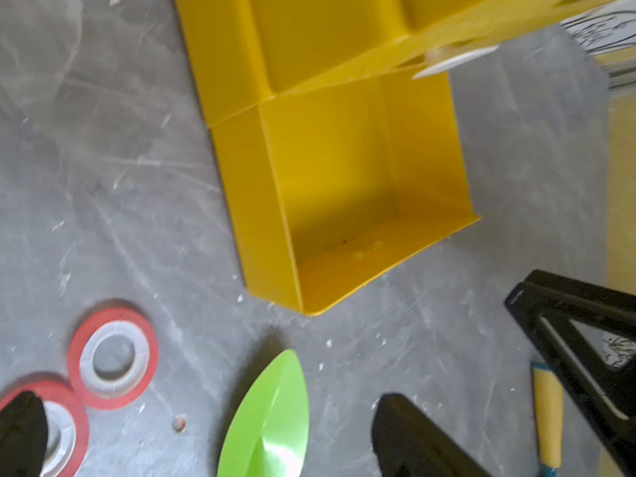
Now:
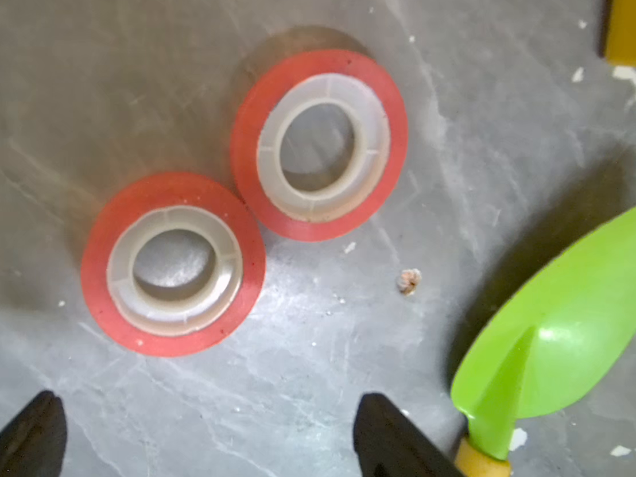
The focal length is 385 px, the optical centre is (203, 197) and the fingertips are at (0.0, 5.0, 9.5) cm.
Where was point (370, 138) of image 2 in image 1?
[140, 347]
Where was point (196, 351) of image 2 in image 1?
out of view
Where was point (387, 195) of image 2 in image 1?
[153, 375]
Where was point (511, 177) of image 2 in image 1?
[222, 352]
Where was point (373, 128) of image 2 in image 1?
[141, 342]
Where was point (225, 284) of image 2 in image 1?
[66, 447]
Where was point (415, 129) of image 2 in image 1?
[165, 337]
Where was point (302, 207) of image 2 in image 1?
[108, 390]
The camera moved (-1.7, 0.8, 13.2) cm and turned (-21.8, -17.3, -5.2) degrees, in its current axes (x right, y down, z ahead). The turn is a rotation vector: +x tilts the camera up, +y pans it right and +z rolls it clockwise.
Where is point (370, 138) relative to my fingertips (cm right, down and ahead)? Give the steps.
Match in image 1: (140, 347)
Lens distortion: small
Without the rotation = (140, 347) rotated by (21.8, 17.3, 5.2) degrees = (253, 192)
Parallax in x = 253 - 370 = -117 px
Pixels from centre = 253 - 203 = 50 px
Depth = (focal length * move right - pixels from centre * move ahead) / parallax = (385 * (-1.7) - 50 * 13.2) / (-117) = (-654.5 - 660) / (-117) = -1314.5 / (-117) = 11.2 cm
Right of the camera = (x - centre x) * depth / focal length = (370 - 203) * 11.2 / 385 = 4.9 cm
Down from the camera = (y - centre y) * depth / focal length = (138 - 197) * 11.2 / 385 = -1.7 cm
From the fingertips = (right, down, depth) - fingertips = (4.9, -1.7, 11.2) - (0.0, 5.0, 9.5) = (4.9, -6.7, 1.7) cm
Is that point where the fingertips would close? no
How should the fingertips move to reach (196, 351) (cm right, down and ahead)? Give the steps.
Match in image 1: out of view, so can't triangulate
Depth ~ 12.2 cm
Right of the camera ~ -0.2 cm
Down from the camera ~ 4.6 cm
From the fingertips = (right, down, depth) - fingertips = (-0.2, 4.6, 12.2) - (0.0, 5.0, 9.5) = (-0.2, -0.4, 2.7) cm
Is that point where the fingertips would close? no
